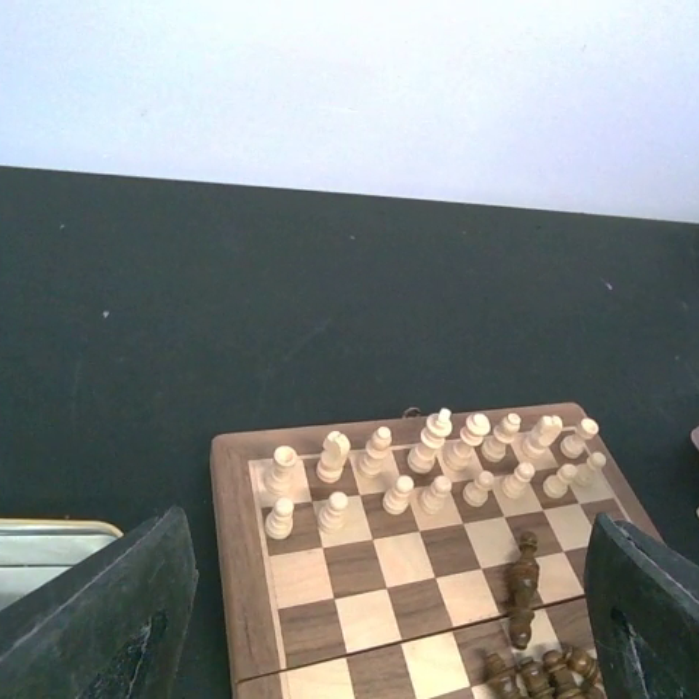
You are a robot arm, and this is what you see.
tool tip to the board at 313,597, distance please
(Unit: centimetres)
23.5 centimetres
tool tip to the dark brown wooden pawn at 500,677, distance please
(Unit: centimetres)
24.7 centimetres
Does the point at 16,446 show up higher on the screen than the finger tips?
yes
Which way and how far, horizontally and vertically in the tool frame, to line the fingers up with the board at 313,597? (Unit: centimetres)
left 4.3 centimetres, down 17.9 centimetres
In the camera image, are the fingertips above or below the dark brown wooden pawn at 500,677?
above
